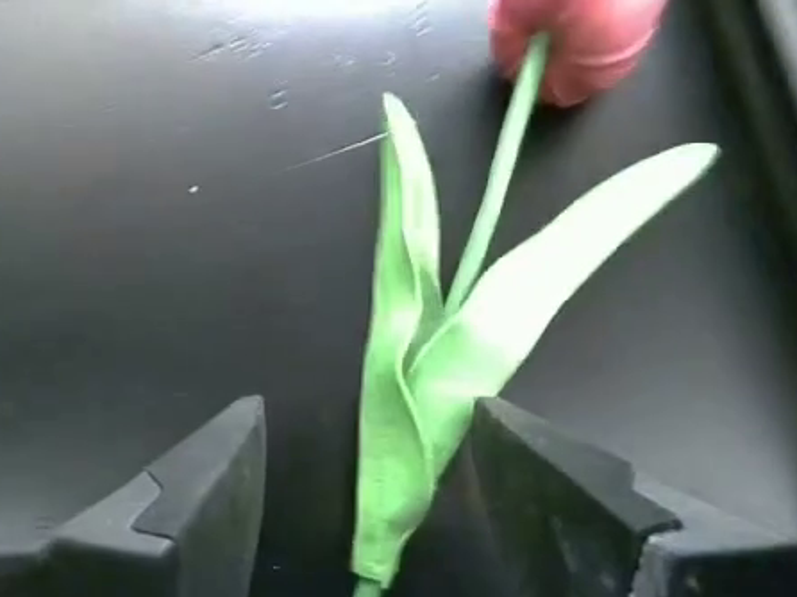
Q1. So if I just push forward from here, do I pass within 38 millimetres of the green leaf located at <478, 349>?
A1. Yes.

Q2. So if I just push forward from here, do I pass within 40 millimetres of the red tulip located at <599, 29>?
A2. No.

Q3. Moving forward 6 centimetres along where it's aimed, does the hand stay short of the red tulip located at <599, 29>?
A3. No.

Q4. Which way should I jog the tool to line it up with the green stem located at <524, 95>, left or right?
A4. Right.

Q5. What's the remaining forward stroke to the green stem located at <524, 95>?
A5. About 33 millimetres.

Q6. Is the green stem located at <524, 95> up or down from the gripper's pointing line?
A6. Up.

